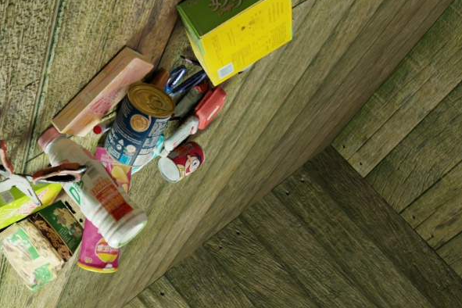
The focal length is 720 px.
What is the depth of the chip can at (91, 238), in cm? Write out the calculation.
Edges: (103, 146), (83, 269)
Physical size parallel to the image plane ≈ 21.6 cm
Size in the image = √((103 - 83)² + (269 - 146)²) = 125 px
Distance = focal length × physical size / size in the image = 720 × 21.6 / 125 = 124.4 cm
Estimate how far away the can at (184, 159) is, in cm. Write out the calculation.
Edges: (161, 175), (201, 148)
Physical size parallel to the image plane ≈ 11.1 cm
Size in the image = √((201 - 161)² + (175 - 148)²) = 48 px
Distance = focal length × physical size / size in the image = 720 × 11.1 / 48 = 166.5 cm
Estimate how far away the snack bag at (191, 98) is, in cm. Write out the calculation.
Edges: (207, 79), (173, 118)
Physical size parallel to the image plane ≈ 9.9 cm
Size in the image = √((207 - 173)² + (118 - 79)²) = 52 px
Distance = focal length × physical size / size in the image = 720 × 9.9 / 52 = 137.1 cm
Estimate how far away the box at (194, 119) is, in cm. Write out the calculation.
Edges: (222, 88), (166, 152)
Physical size parallel to the image plane ≈ 17.2 cm
Size in the image = √((222 - 166)² + (152 - 88)²) = 85 px
Distance = focal length × physical size / size in the image = 720 × 17.2 / 85 = 145.7 cm
